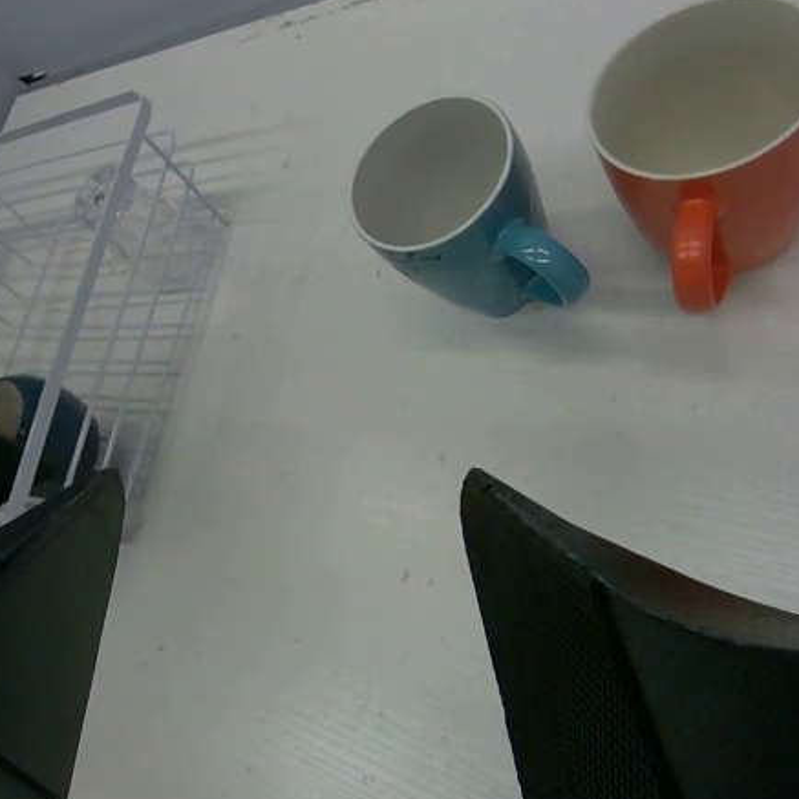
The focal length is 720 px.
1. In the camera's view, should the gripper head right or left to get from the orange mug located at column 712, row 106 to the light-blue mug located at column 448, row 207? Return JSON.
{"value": "left"}
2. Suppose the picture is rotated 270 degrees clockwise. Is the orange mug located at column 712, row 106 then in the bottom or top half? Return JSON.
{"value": "top"}
